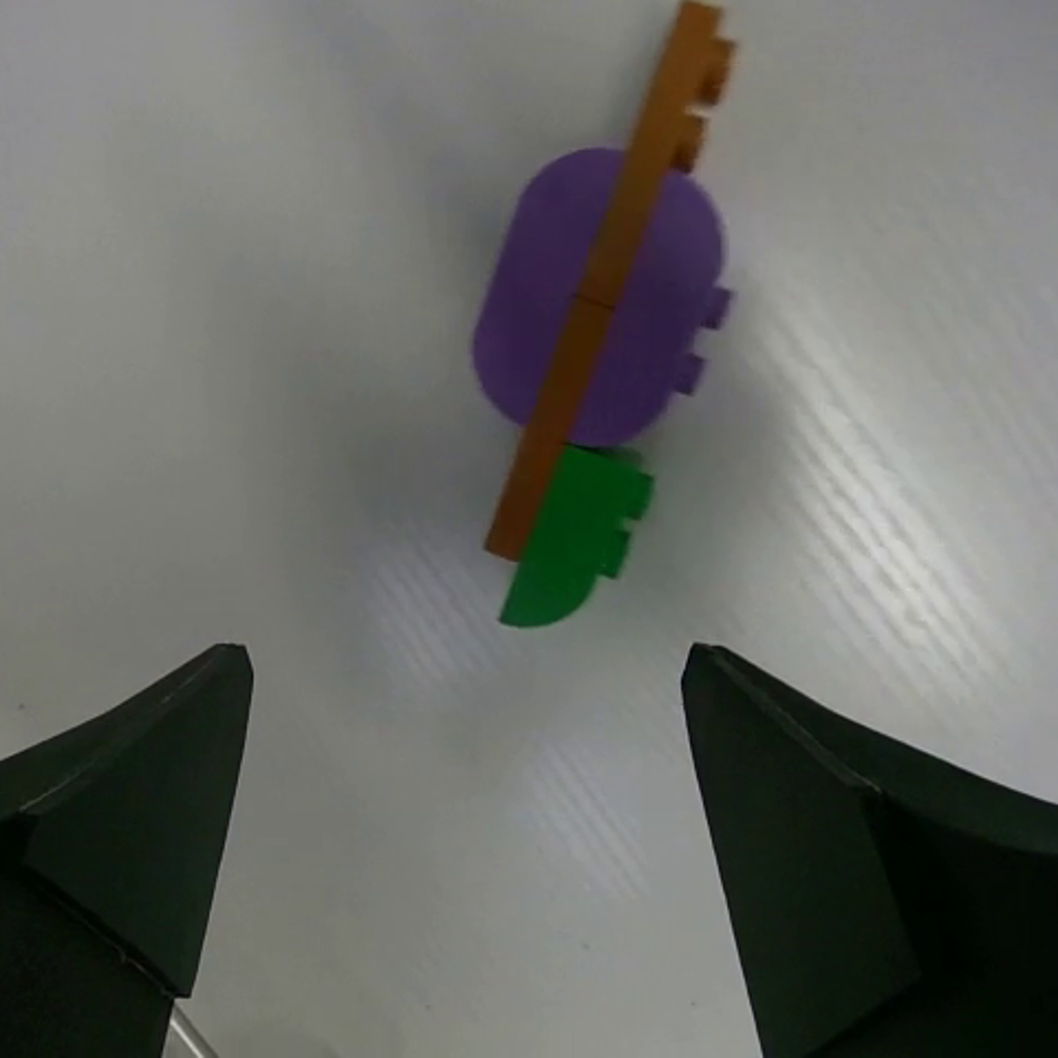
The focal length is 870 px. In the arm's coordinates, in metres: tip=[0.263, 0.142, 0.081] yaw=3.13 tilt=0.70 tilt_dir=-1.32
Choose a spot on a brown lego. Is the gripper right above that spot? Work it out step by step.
Brown lego: pixel (693, 71)
Going straight down, the gripper lands at: (522, 584)
Gap right in the image ≈ 0.036 m
Gap up in the image ≈ 0.111 m
Image right, in the arm's axes = (cos(yaw), sin(yaw)) = (cos(3.13), sin(3.13)) = (-1.000, 0.012)
Image up, in the arm's axes = (-sin(yaw), cos(yaw)) = (-0.012, -1.000)
Move = gap right * image right + gap up * image up = 0.036 * (-1.000, 0.012) + 0.111 * (-0.012, -1.000) = (-0.037, -0.111) m
Target = tip + move = (0.263, 0.142) + (-0.037, -0.111) = (0.226, 0.031) m
Length of the move = sqrt((-0.037)^2 + (-0.111)^2) = 0.117 m
Lined up (within 0.02 m)? 0.117 >= 0.02, so no
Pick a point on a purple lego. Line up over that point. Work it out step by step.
Purple lego: pixel (673, 296)
Going straight down, the gripper lands at: (522, 584)
Gap right in the image ≈ 0.033 m
Gap up in the image ≈ 0.065 m
Image right, in the arm's axes = (cos(yaw), sin(yaw)) = (cos(3.13), sin(3.13)) = (-1.000, 0.012)
Image up, in the arm's axes = (-sin(yaw), cos(yaw)) = (-0.012, -1.000)
Move = gap right * image right + gap up * image up = 0.033 * (-1.000, 0.012) + 0.065 * (-0.012, -1.000) = (-0.034, -0.065) m
Target = tip + move = (0.263, 0.142) + (-0.034, -0.065) = (0.229, 0.077) m
Length of the move = sqrt((-0.034)^2 + (-0.065)^2) = 0.073 m
Lined up before the move (within 0.02 m)? 0.073 >= 0.02, so no
